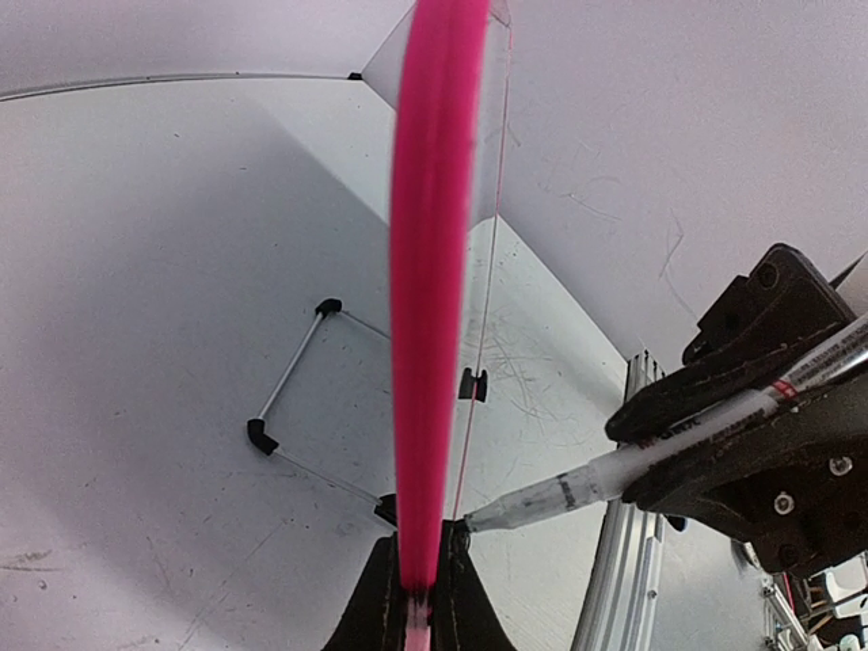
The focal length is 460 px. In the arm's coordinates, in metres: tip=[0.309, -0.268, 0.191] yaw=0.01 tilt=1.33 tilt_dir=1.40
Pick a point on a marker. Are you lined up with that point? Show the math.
Marker: pixel (604, 478)
Spot straight below the gripper: (221, 619)
Gap right in the picture: about 0.019 m
Gap up in the picture: about 0.007 m
Picture right, in the arm's axes = (cos(yaw), sin(yaw)) = (cos(0.01), sin(0.01)) = (1.000, 0.010)
Picture up, in the arm's axes = (-sin(yaw), cos(yaw)) = (-0.010, 1.000)
Move = gap right * picture right + gap up * picture up = 0.019 * (1.000, 0.010) + 0.007 * (-0.010, 1.000) = (0.019, 0.007) m
Goal = tip + move = (0.309, -0.268) + (0.019, 0.007) = (0.328, -0.261) m
Distance to move = sqrt(0.019^2 + 0.007^2) = 0.02025 m
Lined up (within 0.02 m)? 0.02025 >= 0.02, so no
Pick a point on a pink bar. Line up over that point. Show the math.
Pink bar: pixel (438, 101)
Spot straight below the gripper: (221, 619)
Gap right in the picture: about -0.051 m (measured parallel to the ground, though from here the point appears right of the landing spot)
Gap up in the picture: about 0.009 m
Picture right, in the arm's axes = (cos(yaw), sin(yaw)) = (cos(0.01), sin(0.01)) = (1.000, 0.010)
Picture up, in the arm's axes = (-sin(yaw), cos(yaw)) = (-0.010, 1.000)
Move = gap right * picture right + gap up * picture up = -0.051 * (1.000, 0.010) + 0.009 * (-0.010, 1.000) = (-0.051, 0.008) m
Goal = tip + move = (0.309, -0.268) + (-0.051, 0.008) = (0.258, -0.260) m
Distance to move = sqrt((-0.051)^2 + 0.008^2) = 0.052 m
Lined up to begin with (within 0.02 m)? 0.052 >= 0.02, so no
